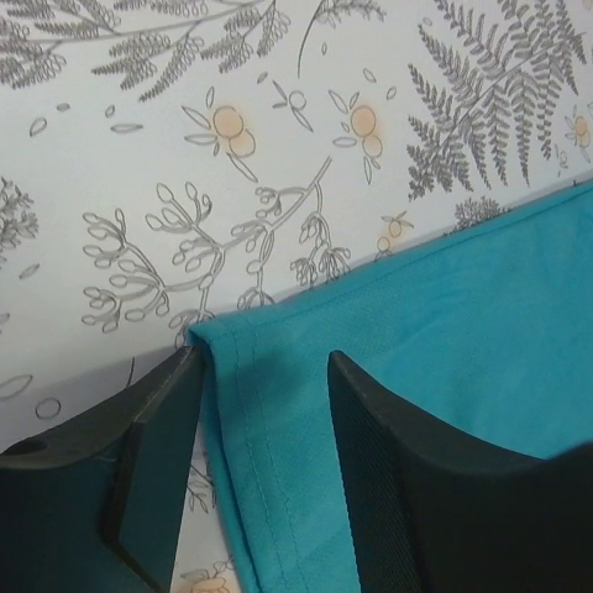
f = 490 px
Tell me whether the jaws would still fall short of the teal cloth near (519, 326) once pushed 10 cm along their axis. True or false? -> false
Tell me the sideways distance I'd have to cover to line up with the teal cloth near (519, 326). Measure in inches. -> right 4.8 in
